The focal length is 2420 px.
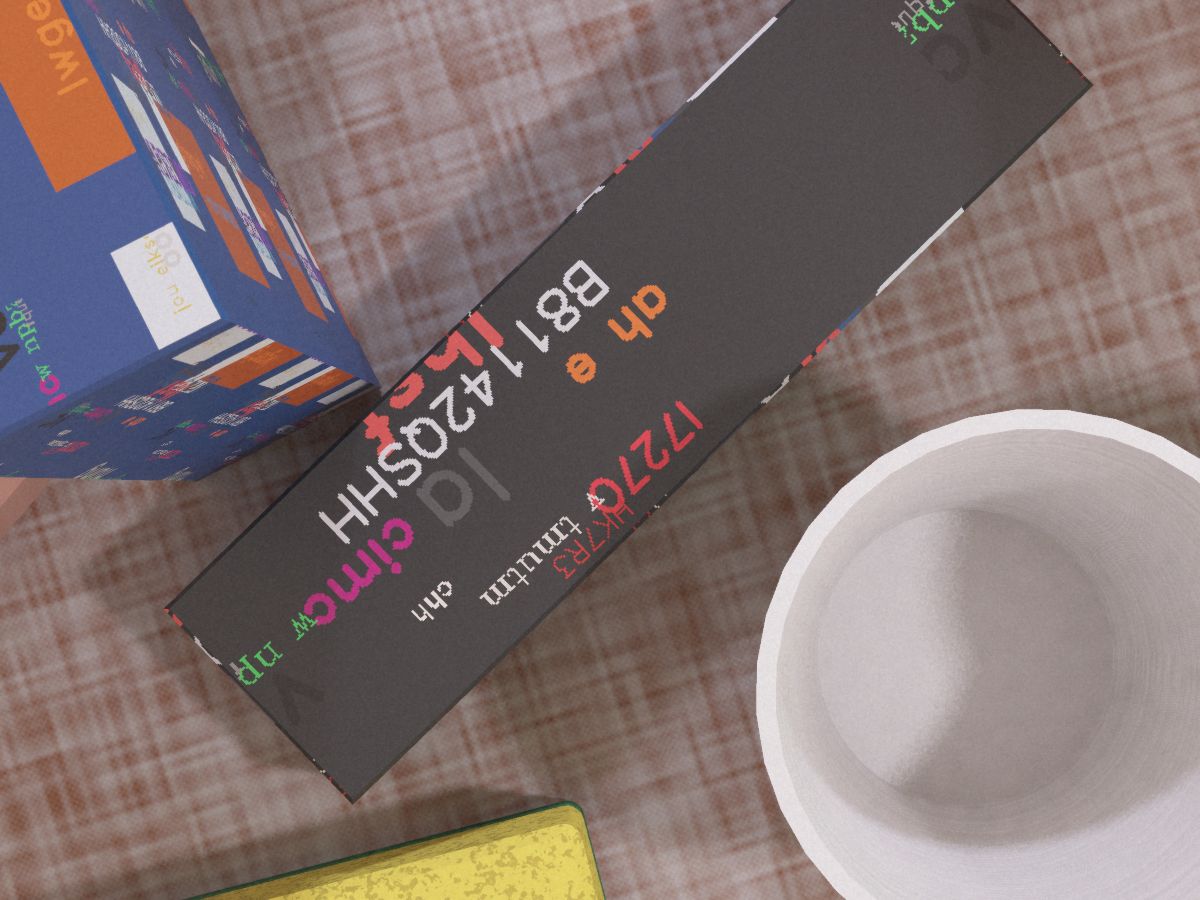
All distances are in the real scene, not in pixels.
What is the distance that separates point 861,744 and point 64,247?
22.0cm

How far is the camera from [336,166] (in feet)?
1.501

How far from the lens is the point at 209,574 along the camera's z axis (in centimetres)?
42.1

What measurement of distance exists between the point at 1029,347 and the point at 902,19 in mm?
71

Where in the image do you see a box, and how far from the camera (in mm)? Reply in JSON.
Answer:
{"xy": [616, 364], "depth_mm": 421}

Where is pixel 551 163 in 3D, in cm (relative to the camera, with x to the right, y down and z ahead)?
(-0.9, -5.4, 45.7)

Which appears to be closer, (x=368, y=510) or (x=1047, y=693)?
(x=368, y=510)

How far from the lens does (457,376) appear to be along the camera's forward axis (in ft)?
1.383

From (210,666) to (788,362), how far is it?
12.5 centimetres

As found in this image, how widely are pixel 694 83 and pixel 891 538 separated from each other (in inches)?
3.68

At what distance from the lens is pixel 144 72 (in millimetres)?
320

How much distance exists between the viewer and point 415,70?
1.501 ft

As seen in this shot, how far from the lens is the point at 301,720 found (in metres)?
0.421

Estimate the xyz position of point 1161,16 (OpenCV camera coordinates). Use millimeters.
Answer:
(106, -82, 457)

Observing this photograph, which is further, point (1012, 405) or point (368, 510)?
point (1012, 405)

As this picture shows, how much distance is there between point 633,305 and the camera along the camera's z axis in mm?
422

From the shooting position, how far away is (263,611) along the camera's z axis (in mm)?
421
